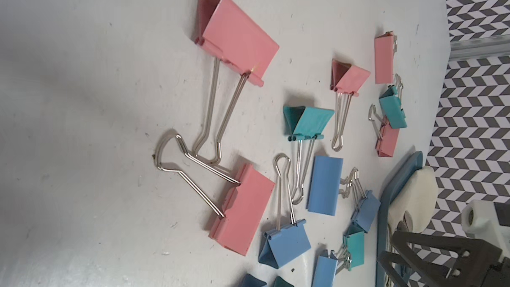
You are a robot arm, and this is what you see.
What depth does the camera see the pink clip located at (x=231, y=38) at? About 15.7 centimeters.
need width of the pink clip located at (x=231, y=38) About 3.0 centimeters.
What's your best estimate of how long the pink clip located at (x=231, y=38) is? About 5.2 centimeters.
